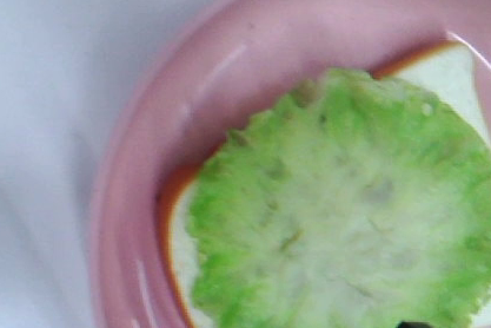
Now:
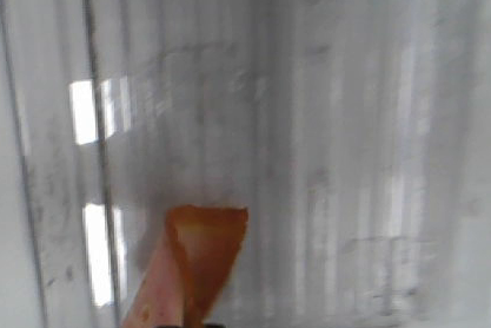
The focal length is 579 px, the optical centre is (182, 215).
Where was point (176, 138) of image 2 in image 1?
out of view
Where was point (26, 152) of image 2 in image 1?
out of view
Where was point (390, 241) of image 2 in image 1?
out of view
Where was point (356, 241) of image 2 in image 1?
out of view
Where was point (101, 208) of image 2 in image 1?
out of view
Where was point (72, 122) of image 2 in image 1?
out of view
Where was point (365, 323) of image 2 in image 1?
out of view
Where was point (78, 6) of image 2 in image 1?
out of view
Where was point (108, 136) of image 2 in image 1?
out of view
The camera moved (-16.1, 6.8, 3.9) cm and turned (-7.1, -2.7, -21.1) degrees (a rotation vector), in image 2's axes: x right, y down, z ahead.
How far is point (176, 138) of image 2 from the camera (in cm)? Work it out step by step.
Match in image 1: out of view, so can't triangulate
Depth ≈ 19.3 cm
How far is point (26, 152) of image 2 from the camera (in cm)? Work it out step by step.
Match in image 1: out of view, so can't triangulate
Depth ≈ 19.2 cm
